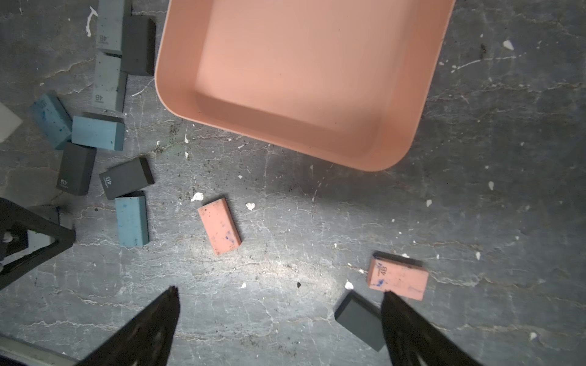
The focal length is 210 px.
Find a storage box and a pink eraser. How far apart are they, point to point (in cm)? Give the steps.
Storage box: at (177, 79), depth ≈ 16.4 cm
Pink eraser: at (218, 230), depth ≈ 18.6 cm
Gap in the image plane ≈ 12.0 cm
Depth gap = 18.6 - 16.4 = 2.2 cm
Straight-line distance = sqrt(gap in the image plane^2 + depth gap^2) = sqrt(12.0^2 + 2.2^2) = 12.2 cm
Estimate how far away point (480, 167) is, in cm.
17.4
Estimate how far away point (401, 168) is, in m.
0.179
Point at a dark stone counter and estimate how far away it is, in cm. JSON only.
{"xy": [475, 196], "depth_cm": 17.6}
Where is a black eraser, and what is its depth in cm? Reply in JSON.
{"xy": [358, 320], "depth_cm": 18.1}
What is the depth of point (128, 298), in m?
0.209
